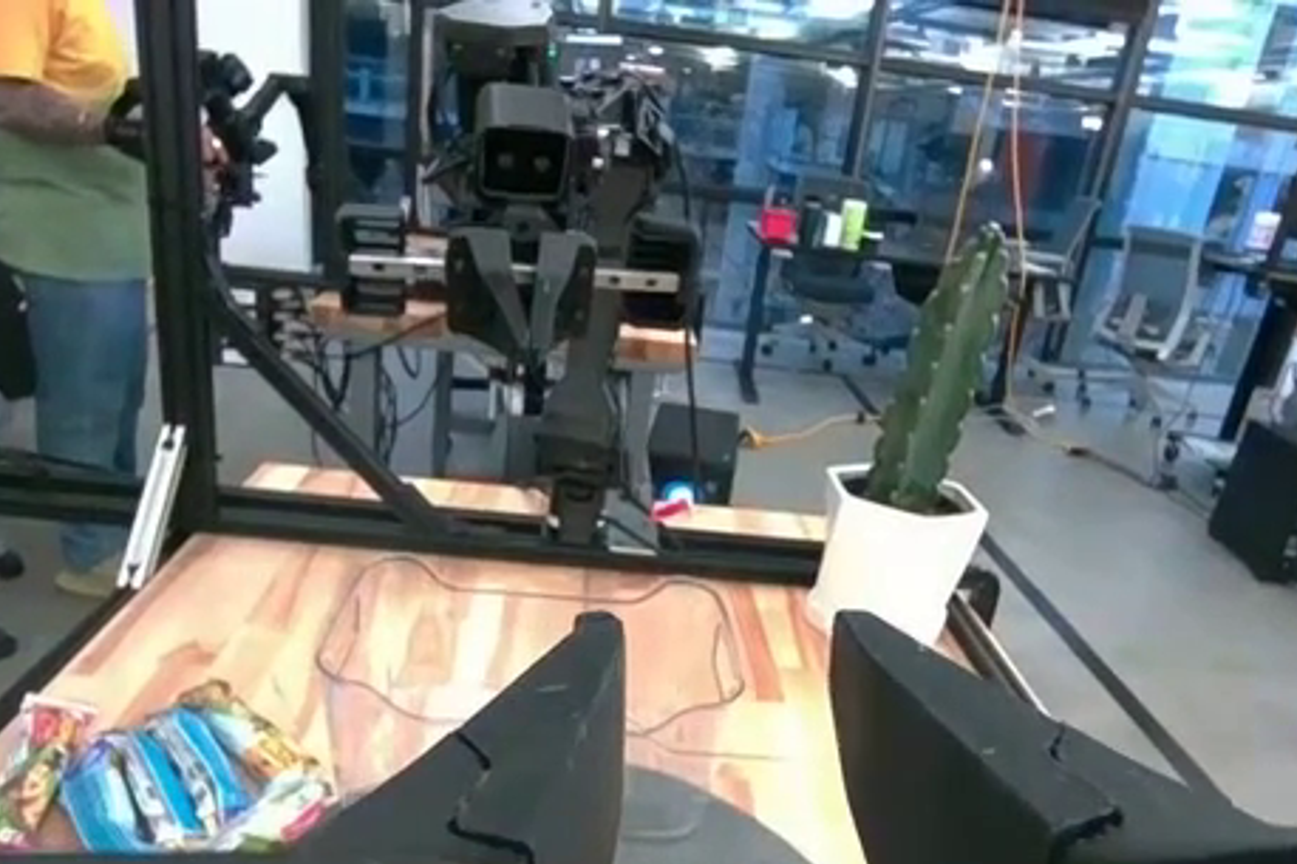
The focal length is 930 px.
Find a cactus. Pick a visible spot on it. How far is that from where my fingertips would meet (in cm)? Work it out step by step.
Where the fingertips would meet: pixel (750, 657), depth ~ 10.9 cm
Cactus: pixel (958, 321), depth ~ 72.5 cm
Ahead = object depth - fingertip depth = 72.5 - 10.9 = 61.6 cm
Right of the fingertips ~ 22.4 cm
Down from the fingertips ~ -15.9 cm
Straight-line distance = sqrt(ahead**2 + right**2 + down**2) = sqrt(61.6**2 + 22.4**2 + (-15.9)**2) = 67.4 cm
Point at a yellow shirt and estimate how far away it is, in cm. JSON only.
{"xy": [63, 194], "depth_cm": 178.3}
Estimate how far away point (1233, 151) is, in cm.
457.3
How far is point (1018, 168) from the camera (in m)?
4.706
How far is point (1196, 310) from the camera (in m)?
4.702
